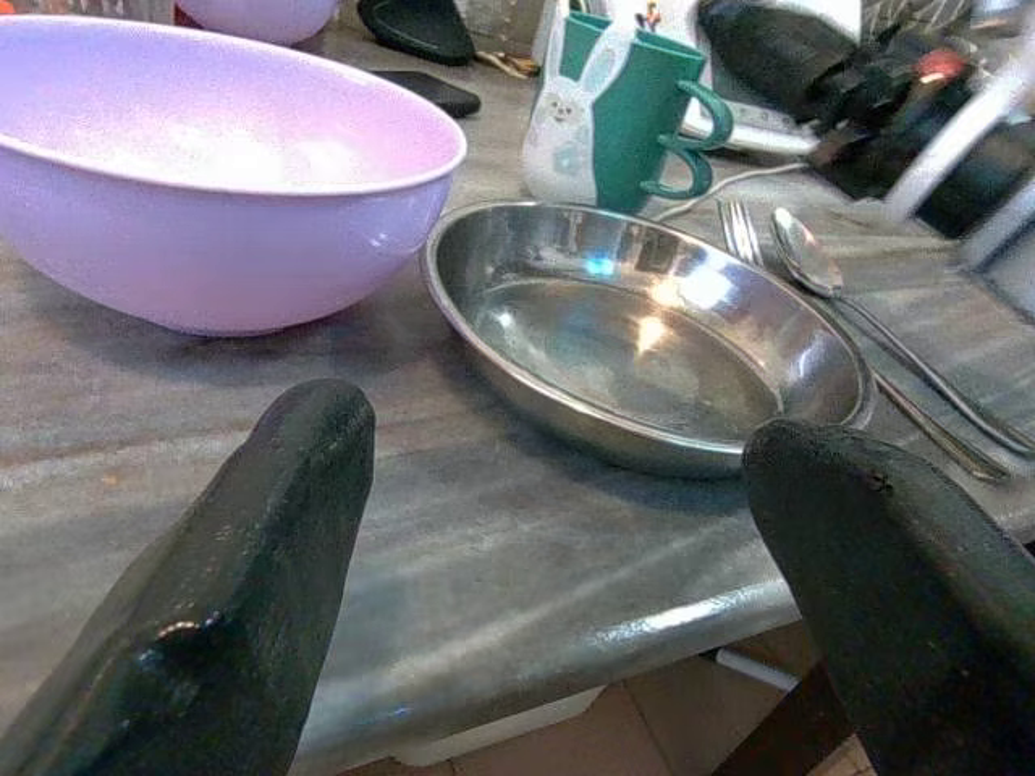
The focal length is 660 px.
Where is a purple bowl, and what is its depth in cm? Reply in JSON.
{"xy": [285, 202], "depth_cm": 14.6}
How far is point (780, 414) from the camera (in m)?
0.238
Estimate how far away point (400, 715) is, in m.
0.127
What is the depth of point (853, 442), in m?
0.084
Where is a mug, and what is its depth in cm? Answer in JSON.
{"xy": [620, 84], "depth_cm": 30.1}
